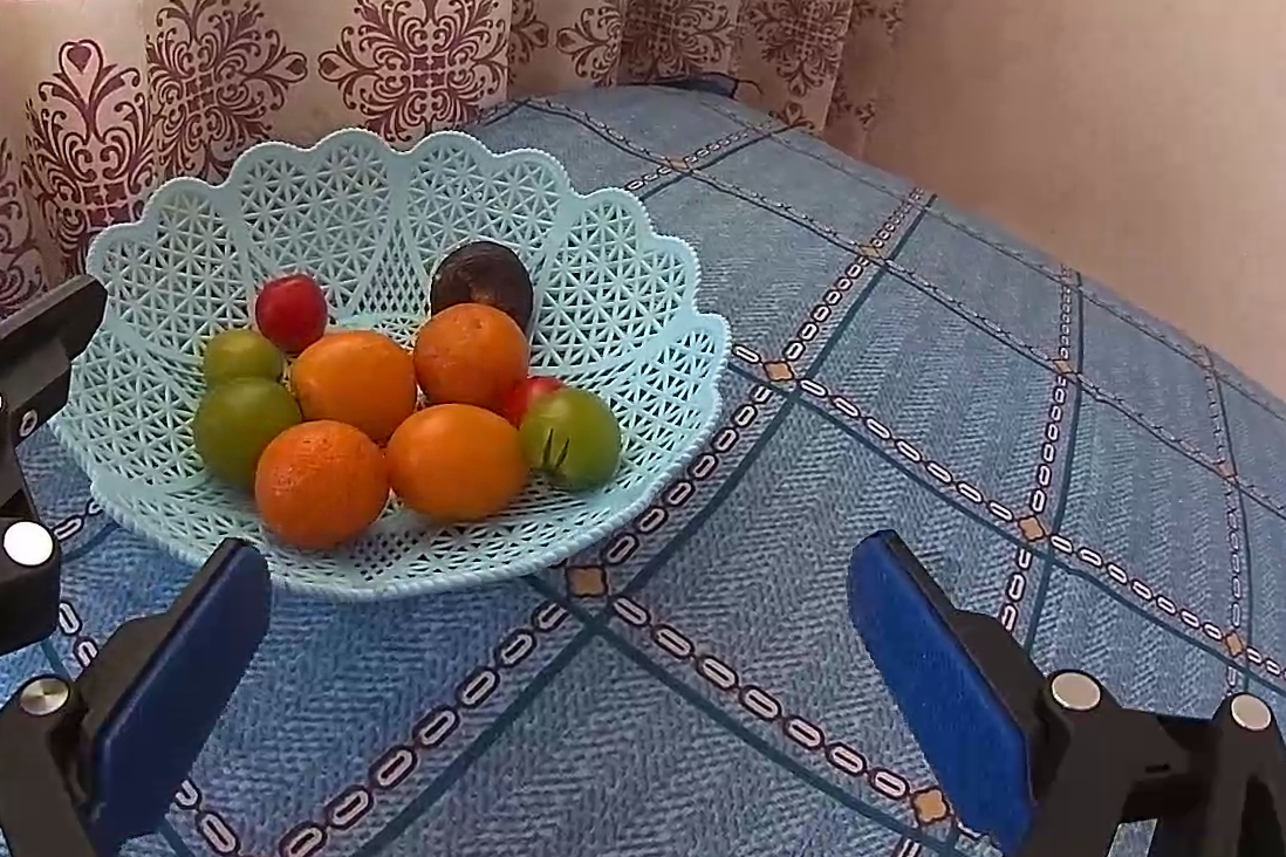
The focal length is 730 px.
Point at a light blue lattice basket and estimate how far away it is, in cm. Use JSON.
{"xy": [366, 216], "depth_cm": 30.2}
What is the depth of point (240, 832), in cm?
13.6
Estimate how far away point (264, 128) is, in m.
0.43
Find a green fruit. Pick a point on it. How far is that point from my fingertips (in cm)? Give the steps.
Where the fingertips would meet: at (564, 535), depth ≈ 12.9 cm
Green fruit: at (567, 432), depth ≈ 20.6 cm
Forward = object depth - fingertip depth = 20.6 - 12.9 = 7.7 cm
Right of the fingertips ≈ 0.2 cm
Down from the fingertips ≈ -0.9 cm
Straight-line distance = √(forward² + right² + down²) = √(7.7² + 0.2² + (-0.9)²) = 7.8 cm
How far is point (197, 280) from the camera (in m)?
0.26
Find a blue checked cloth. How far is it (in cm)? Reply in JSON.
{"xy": [626, 792], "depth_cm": 16.0}
